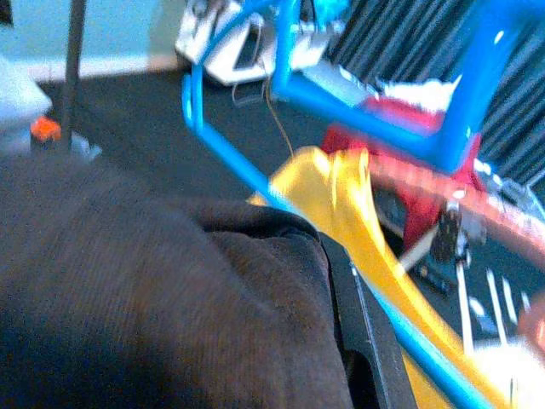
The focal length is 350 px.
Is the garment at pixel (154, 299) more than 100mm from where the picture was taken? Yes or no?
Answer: no
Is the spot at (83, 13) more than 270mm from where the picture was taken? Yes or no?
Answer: yes
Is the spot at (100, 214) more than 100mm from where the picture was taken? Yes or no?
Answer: no
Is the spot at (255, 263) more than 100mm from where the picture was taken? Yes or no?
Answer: no
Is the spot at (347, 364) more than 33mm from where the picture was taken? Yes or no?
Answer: yes
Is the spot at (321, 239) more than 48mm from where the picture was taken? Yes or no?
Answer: yes
